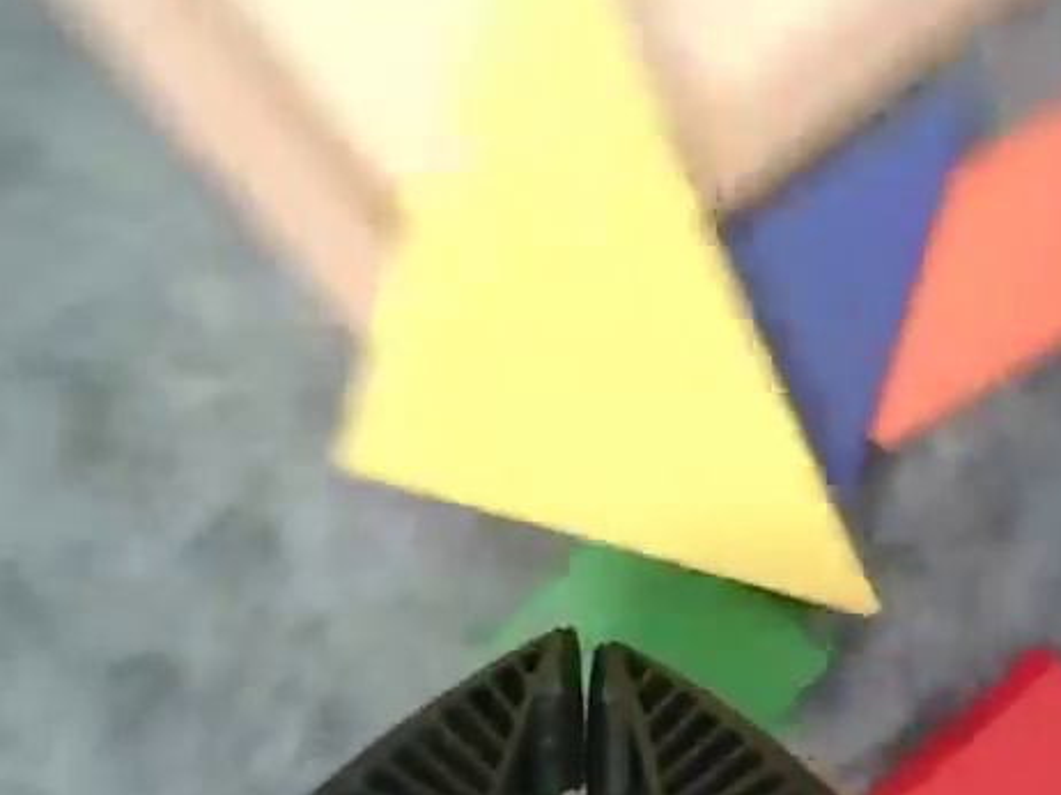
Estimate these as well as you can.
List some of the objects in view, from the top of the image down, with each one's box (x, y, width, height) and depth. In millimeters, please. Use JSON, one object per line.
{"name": "blue triangle block", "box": [721, 83, 257, 406], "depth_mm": 128}
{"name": "green block", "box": [487, 542, 344, 189], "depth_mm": 137}

